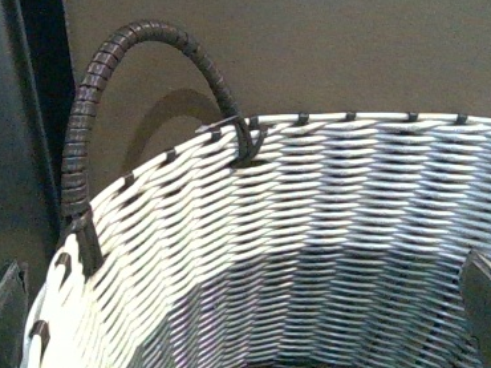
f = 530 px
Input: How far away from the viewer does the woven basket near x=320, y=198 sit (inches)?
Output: roughly 15.3in
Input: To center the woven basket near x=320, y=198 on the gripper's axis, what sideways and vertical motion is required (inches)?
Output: right 3.5in and down 6.1in
